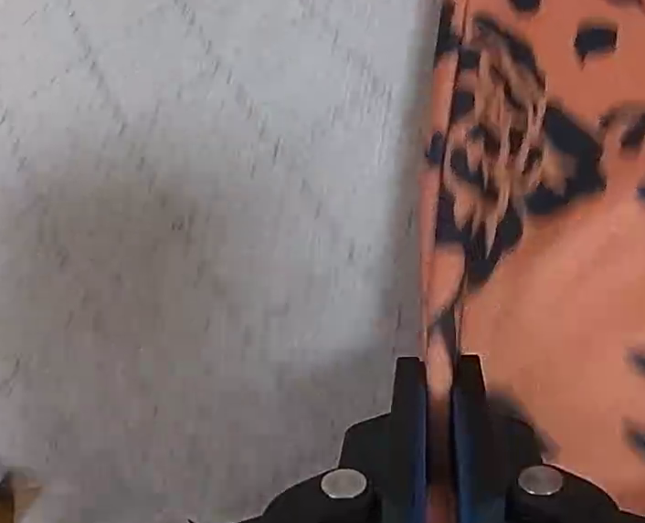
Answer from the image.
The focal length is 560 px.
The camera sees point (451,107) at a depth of 0.137 m.
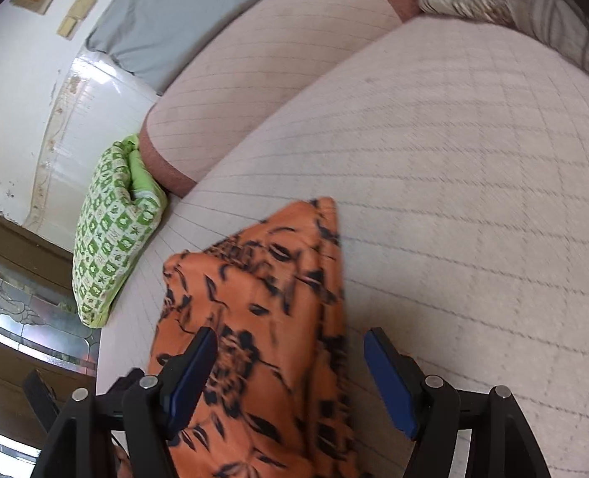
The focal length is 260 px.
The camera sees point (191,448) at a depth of 0.147 m.
